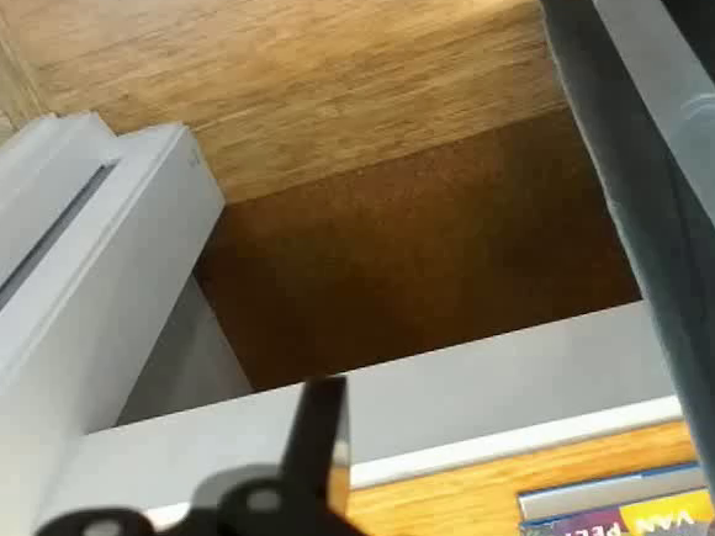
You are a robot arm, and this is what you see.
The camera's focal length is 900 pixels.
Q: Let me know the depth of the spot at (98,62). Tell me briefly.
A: The spot at (98,62) lies at roughly 1.335 meters from the camera.
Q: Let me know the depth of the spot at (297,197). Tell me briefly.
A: The spot at (297,197) lies at roughly 1.363 meters from the camera.
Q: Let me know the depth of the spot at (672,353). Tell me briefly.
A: The spot at (672,353) lies at roughly 0.348 meters from the camera.
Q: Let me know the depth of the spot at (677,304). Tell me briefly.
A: The spot at (677,304) lies at roughly 0.375 meters from the camera.
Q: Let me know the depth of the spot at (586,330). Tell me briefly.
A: The spot at (586,330) lies at roughly 0.717 meters from the camera.
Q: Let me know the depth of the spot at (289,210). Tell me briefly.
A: The spot at (289,210) lies at roughly 1.371 meters from the camera.
